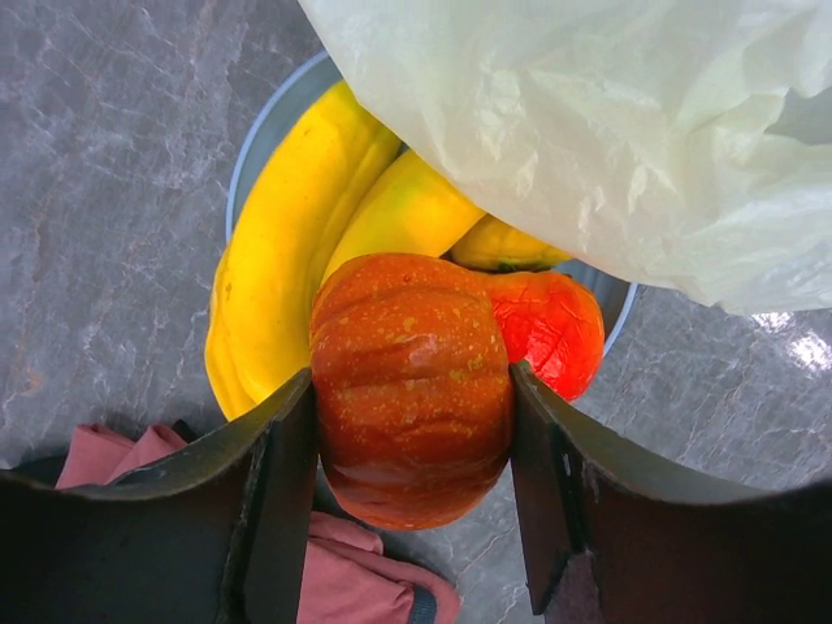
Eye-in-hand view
> Taking the blue plate at 263,128 as reference, does the orange-red ribbed fruit at 410,430 lie to the right or left of it in the picture?
Right
> in the frame, does the red fruit at 553,332 sit left or right of the held fruit at 412,403?
Right
> The orange-red ribbed fruit at 410,430 doesn't move, so does the blue plate at 263,128 have to travel farther from the camera or closer to the camera to get to it?
Closer
> would the blue plate at 263,128 travel farther from the camera or closer to it on its way to the held fruit at 412,403?
Closer
> Is the orange-red ribbed fruit at 410,430 too big across to fit between gripper fingers set to 0.08 m?
Nope
